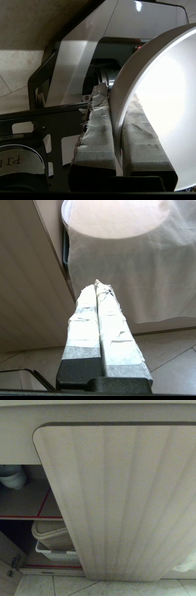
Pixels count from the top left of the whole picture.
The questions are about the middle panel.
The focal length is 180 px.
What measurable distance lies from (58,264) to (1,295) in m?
0.162

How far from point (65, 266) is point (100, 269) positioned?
0.074m

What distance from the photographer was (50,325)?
518mm

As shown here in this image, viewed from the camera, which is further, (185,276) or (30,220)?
(185,276)

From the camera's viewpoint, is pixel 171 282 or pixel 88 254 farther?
pixel 171 282

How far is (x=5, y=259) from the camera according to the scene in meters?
0.292

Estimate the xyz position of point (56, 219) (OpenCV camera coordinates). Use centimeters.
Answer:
(-8.6, -15.9, 34.7)

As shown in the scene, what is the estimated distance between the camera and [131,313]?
0.479m

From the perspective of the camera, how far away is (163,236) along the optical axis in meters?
0.338

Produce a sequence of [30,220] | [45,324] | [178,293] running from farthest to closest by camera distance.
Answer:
[45,324]
[178,293]
[30,220]

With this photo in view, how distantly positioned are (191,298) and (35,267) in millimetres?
391

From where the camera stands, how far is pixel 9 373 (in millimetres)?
427

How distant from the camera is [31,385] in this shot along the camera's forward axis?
422 mm

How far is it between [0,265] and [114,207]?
270mm

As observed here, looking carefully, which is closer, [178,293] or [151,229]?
[151,229]

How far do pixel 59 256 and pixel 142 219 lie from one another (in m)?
0.180

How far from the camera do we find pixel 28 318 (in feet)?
1.550

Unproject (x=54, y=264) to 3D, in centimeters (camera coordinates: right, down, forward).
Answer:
(-8.1, -6.3, 31.9)

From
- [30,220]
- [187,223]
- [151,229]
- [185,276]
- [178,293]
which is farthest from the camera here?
[178,293]

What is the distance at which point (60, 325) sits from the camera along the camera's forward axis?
52.3cm

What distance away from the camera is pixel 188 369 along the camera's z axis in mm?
618

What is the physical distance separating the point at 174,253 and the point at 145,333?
1.312ft

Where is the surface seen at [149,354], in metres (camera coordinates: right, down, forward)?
(0.187, 0.209, 0.656)
